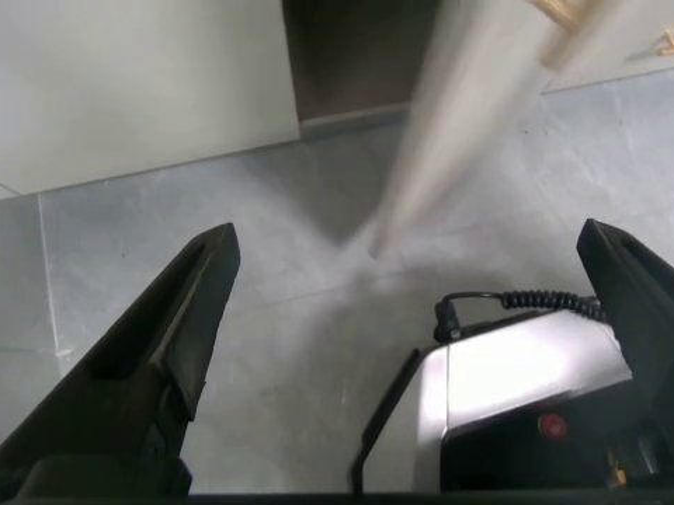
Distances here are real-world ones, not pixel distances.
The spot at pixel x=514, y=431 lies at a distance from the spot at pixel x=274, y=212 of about 494 mm.
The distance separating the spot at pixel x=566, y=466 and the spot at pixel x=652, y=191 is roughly 597 mm.
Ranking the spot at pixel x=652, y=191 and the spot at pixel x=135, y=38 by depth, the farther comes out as the spot at pixel x=652, y=191.
